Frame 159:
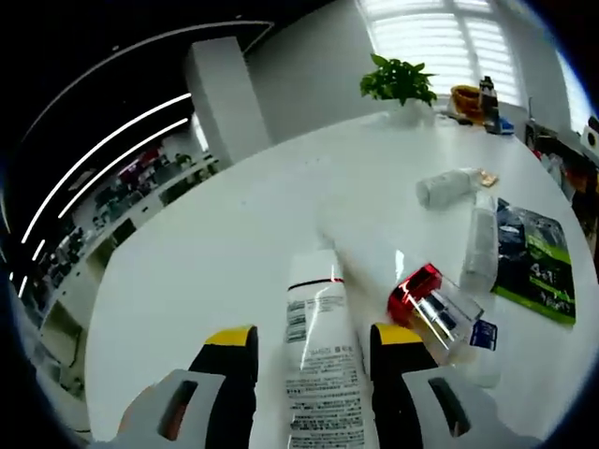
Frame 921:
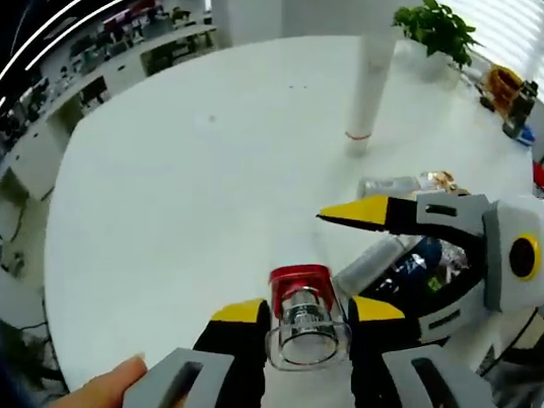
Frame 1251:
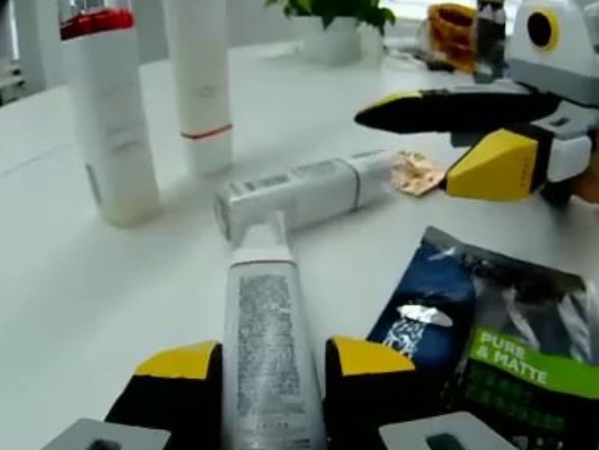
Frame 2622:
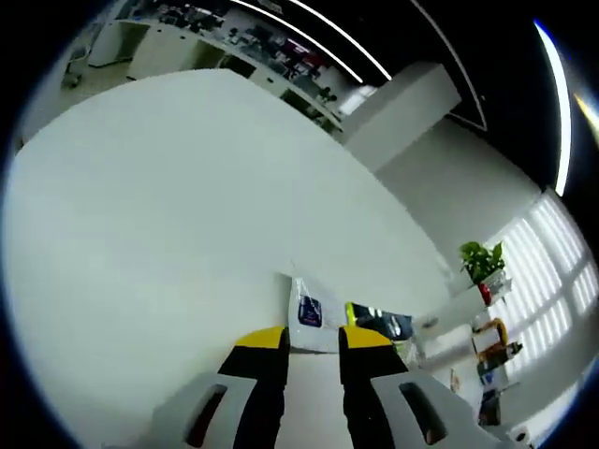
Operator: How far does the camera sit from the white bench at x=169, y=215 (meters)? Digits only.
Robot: 0.107
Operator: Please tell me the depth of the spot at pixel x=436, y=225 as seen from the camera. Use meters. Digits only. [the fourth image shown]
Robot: 2.357
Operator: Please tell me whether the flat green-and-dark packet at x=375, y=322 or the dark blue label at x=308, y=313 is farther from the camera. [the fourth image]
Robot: flat green-and-dark packet
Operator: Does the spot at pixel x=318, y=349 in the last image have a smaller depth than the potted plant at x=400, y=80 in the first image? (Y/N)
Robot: Y
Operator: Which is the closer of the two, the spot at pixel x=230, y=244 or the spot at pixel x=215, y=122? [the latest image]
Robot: spot at pixel x=230, y=244
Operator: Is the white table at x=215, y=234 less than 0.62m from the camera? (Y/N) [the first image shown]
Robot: Y
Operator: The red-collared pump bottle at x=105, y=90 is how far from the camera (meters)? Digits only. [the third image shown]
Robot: 0.144
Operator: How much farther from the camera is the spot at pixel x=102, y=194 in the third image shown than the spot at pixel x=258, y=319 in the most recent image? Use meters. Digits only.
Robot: 0.064
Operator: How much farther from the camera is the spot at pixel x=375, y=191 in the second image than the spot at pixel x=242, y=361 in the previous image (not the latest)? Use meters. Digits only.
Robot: 0.146
